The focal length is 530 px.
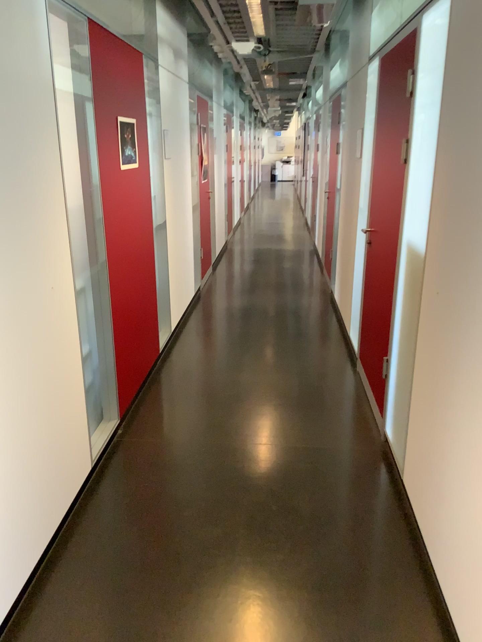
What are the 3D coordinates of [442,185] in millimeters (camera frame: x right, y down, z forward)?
(730, -465, 1929)

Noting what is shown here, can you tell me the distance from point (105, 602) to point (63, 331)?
1035mm

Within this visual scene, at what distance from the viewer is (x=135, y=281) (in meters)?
3.37

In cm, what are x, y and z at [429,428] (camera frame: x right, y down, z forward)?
(74, 45, 208)

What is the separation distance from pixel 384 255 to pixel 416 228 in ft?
2.98

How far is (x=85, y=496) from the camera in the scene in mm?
2477

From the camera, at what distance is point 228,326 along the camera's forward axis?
15.8 feet

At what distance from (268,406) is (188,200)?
92.4 inches

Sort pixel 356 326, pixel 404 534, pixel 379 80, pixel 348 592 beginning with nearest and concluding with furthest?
pixel 348 592 → pixel 404 534 → pixel 379 80 → pixel 356 326

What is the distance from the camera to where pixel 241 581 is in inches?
79.1

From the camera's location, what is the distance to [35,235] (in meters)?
1.92

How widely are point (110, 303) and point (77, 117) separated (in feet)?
3.31

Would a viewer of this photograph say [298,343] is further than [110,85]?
Yes

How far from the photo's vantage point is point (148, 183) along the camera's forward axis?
11.5 ft

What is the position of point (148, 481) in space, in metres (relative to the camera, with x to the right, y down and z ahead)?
(-0.45, 0.82, 2.61)

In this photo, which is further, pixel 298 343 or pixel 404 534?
pixel 298 343

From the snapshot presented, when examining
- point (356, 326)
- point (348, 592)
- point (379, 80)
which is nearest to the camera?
point (348, 592)

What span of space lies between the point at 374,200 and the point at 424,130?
3.98ft

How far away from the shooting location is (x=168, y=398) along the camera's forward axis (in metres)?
3.46

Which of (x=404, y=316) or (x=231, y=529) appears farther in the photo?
(x=404, y=316)

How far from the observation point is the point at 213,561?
2.10 metres

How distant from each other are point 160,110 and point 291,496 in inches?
121

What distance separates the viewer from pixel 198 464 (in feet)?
9.07
